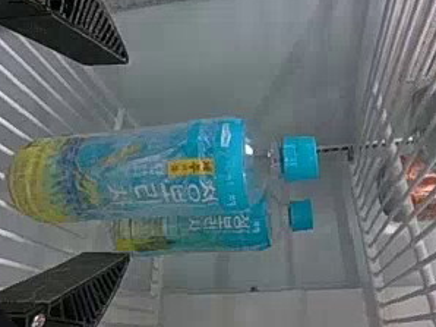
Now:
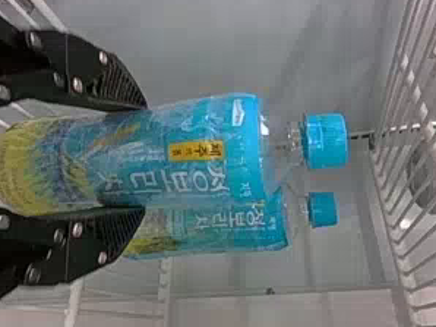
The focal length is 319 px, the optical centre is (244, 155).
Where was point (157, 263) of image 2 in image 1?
[150, 261]
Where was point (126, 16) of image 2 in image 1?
[132, 40]
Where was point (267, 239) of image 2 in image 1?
[251, 240]
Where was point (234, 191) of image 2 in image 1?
[222, 201]
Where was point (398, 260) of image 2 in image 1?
[370, 262]
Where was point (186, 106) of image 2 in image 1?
[182, 128]
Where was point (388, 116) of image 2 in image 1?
[363, 133]
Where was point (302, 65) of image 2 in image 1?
[287, 85]
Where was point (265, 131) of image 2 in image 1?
[249, 150]
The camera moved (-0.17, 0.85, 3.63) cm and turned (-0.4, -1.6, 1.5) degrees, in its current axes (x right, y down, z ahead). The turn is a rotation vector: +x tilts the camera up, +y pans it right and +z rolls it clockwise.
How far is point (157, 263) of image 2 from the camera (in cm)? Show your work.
Match in image 1: (150, 261)
Lens distortion: small
With the camera's turn undone = (150, 261) rotated by (0.4, 1.6, -1.5) degrees = (163, 260)
Parallax in x = 163 - 157 = 6 px, too small to triangulate
Depth by eye ~ 41.3 cm
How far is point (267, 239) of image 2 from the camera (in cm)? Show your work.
Match in image 1: (251, 240)
Lens distortion: small
With the camera's turn undone = (251, 240) rotated by (0.4, 1.6, -1.5) degrees = (262, 237)
Parallax in x = 262 - 267 = -5 px, too small to triangulate
Depth by eye ~ 26.5 cm
